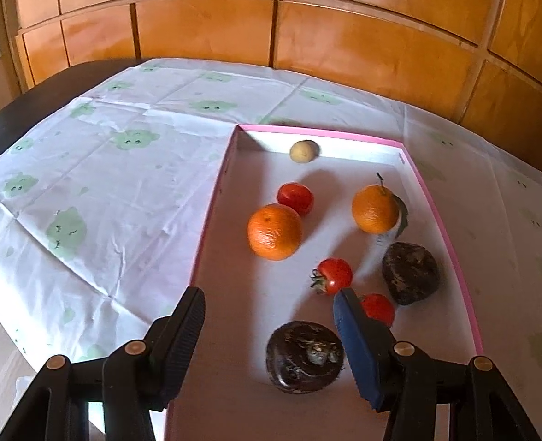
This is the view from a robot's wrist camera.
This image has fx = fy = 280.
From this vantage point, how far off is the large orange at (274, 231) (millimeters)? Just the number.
186
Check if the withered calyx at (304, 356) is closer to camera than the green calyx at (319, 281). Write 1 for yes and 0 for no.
1
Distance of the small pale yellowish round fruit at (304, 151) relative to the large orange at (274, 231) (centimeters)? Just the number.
12.4
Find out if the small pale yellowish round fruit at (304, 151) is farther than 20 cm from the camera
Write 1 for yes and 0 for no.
1
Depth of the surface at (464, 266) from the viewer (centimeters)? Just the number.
21.8
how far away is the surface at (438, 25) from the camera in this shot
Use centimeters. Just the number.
33.3
